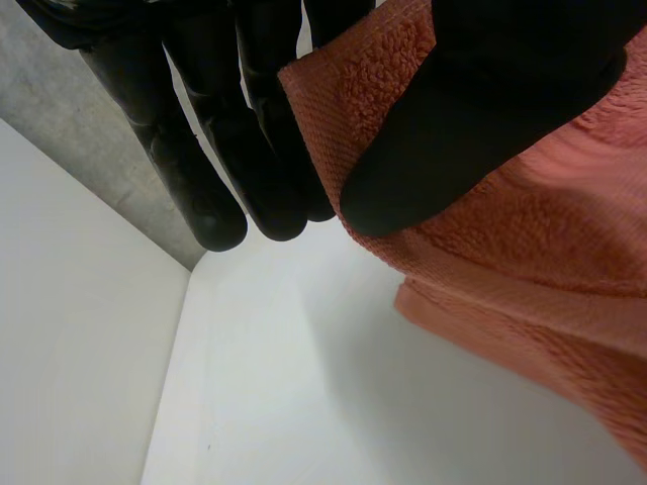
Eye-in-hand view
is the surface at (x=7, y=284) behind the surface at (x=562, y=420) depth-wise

yes

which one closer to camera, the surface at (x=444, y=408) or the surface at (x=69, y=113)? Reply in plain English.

Depth-wise, of the surface at (x=444, y=408) and the surface at (x=69, y=113), the nearer is the surface at (x=444, y=408).

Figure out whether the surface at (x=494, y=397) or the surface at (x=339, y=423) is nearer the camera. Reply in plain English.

Between the surface at (x=339, y=423) and the surface at (x=494, y=397), the lens is nearest to the surface at (x=494, y=397).

